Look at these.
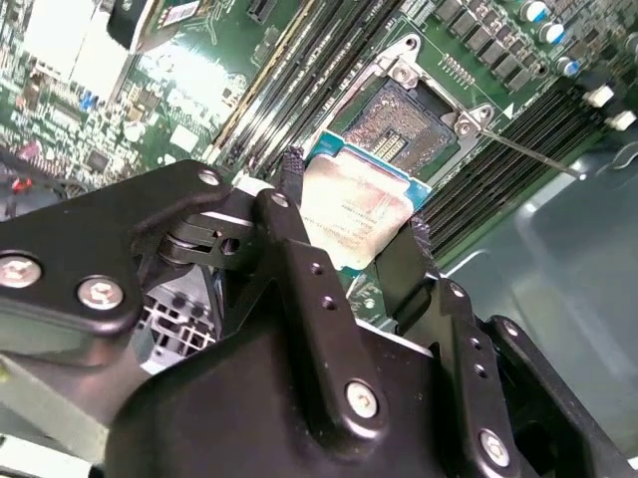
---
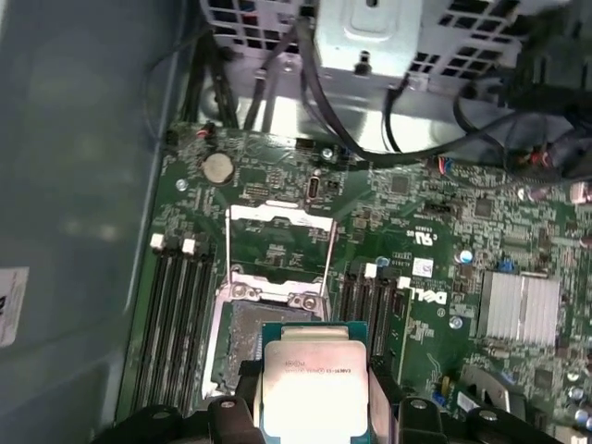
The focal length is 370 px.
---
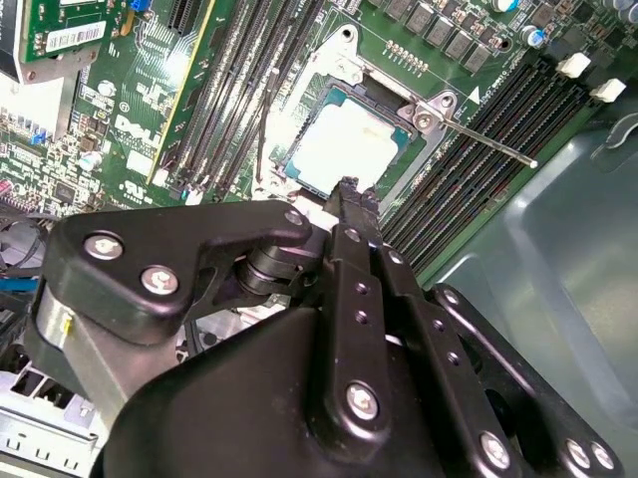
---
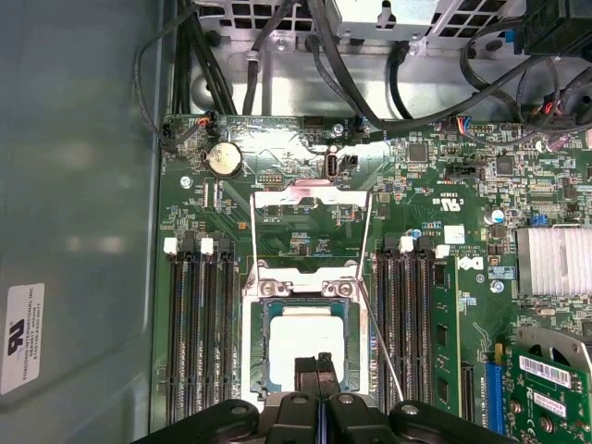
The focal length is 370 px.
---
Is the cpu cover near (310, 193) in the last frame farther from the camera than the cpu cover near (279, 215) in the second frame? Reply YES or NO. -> NO.
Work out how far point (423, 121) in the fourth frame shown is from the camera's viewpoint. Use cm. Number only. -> 23.0
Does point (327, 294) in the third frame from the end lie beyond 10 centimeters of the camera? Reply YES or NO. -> YES.
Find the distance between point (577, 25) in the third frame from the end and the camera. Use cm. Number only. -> 17.9
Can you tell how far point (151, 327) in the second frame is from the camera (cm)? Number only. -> 24.0
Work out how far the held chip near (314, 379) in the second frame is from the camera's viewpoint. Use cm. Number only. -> 14.9
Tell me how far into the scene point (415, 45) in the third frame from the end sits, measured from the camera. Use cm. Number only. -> 17.1
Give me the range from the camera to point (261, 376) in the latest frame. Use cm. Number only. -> 21.5
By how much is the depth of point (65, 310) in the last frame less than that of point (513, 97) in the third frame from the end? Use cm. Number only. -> 6.5
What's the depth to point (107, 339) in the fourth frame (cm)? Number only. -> 16.5
